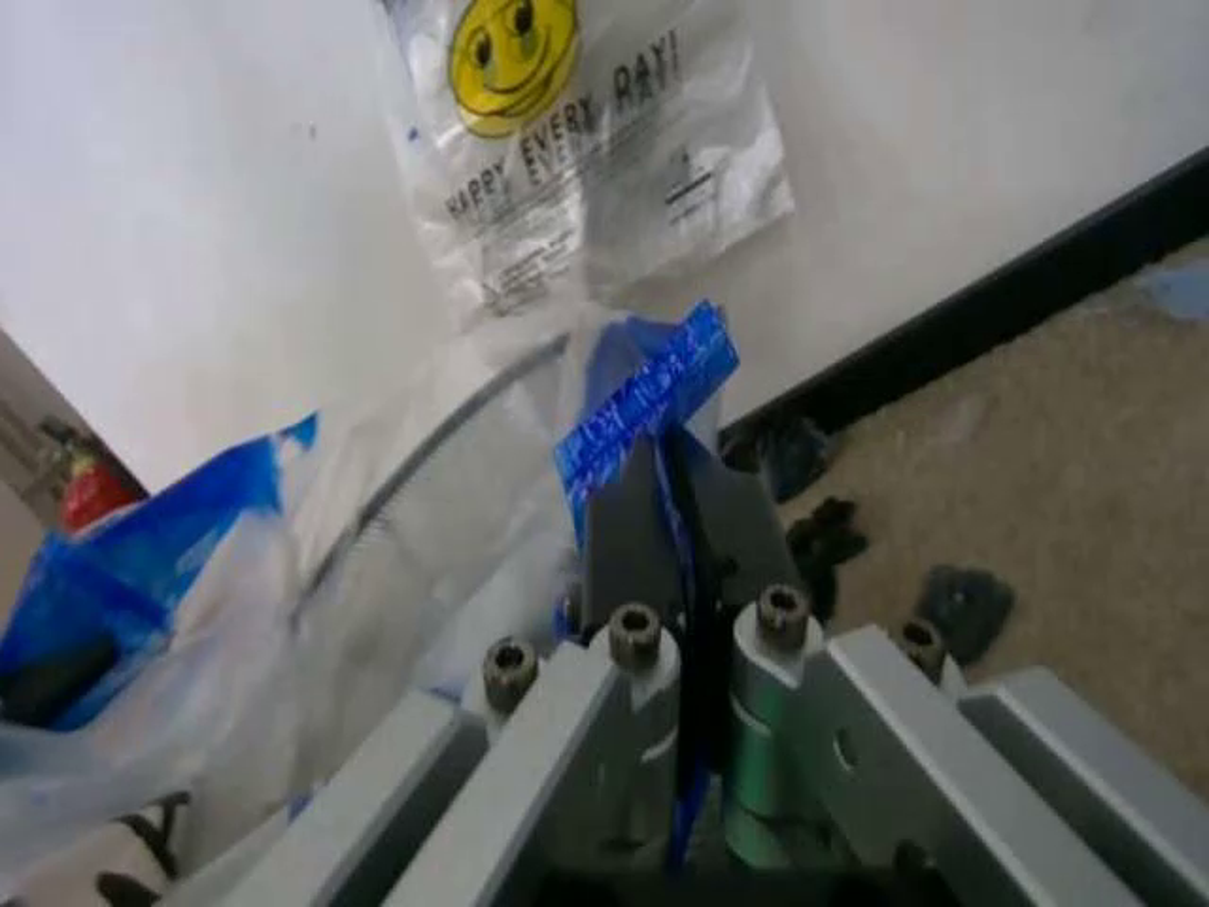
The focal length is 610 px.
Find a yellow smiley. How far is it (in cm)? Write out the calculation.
Location: (514, 46)
Endpoints: (448, 68), (571, 68)
Span in pixels = 571 - 448 = 123 px
Actual span ≈ 9.5 cm
Distance from the camera = focal length * actual span / span in pixels = 610 * 9.5 / 123 = 47.1 cm
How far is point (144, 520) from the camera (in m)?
0.27
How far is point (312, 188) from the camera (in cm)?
59.7
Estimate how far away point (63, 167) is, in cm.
64.8
